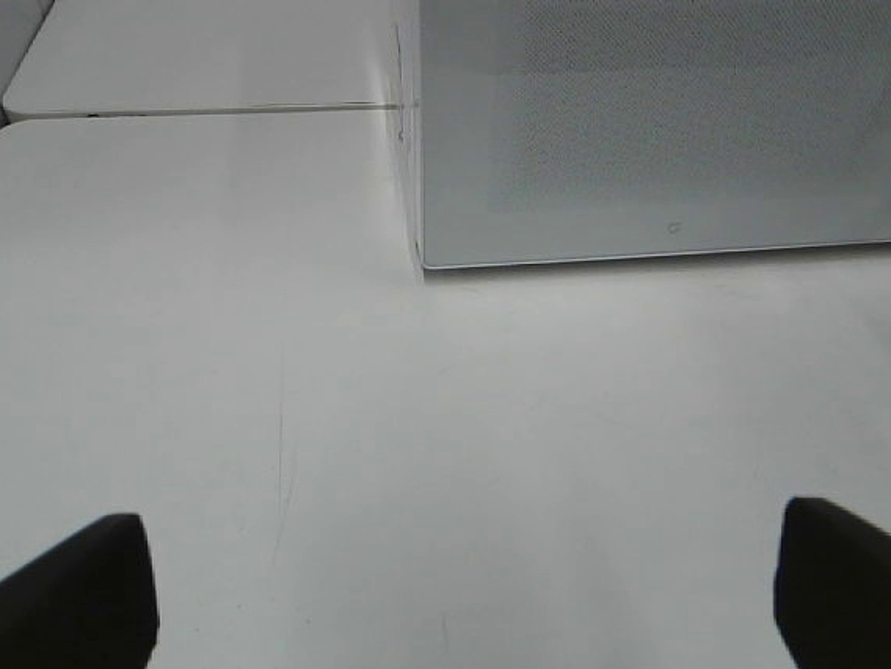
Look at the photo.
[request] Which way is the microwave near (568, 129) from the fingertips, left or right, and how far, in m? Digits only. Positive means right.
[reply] +0.069
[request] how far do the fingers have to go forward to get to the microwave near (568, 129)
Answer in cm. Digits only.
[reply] 36.5
